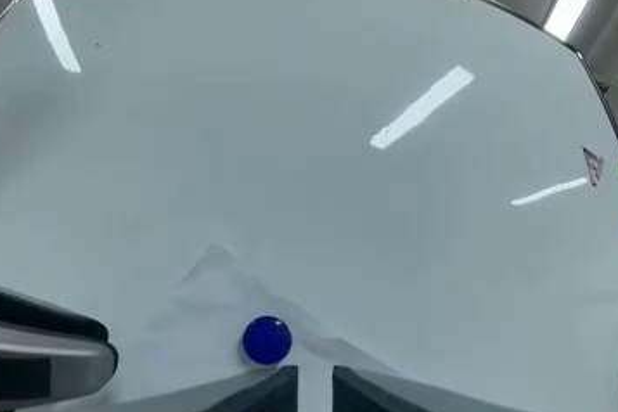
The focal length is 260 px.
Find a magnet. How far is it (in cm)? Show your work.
Position in the image: (267, 341)
Endpoints: (239, 341), (291, 341)
Apparent size = 291 - 239 = 52 px
Actual size: about 3.2 cm
Distance = focal length * actual size / apparent size = 260 * 3.2 / 52 = 16.0 cm
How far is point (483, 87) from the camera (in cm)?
24.4
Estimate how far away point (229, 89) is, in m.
0.214
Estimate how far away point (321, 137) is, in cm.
20.7
